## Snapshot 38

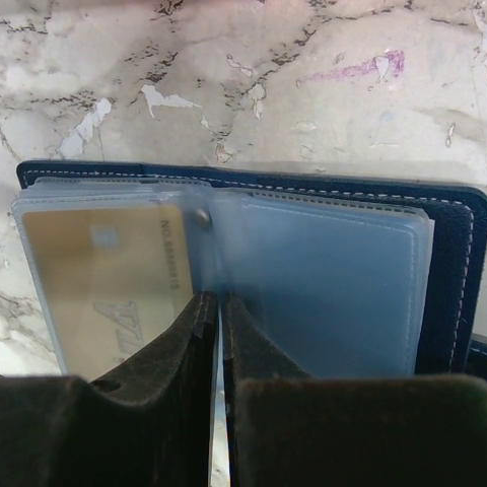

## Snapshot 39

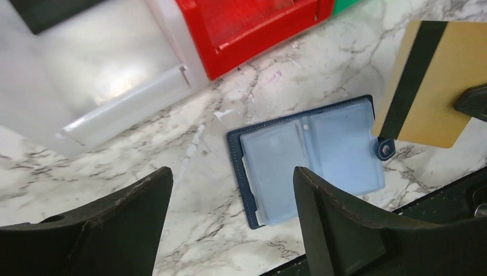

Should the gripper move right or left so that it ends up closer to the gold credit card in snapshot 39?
right

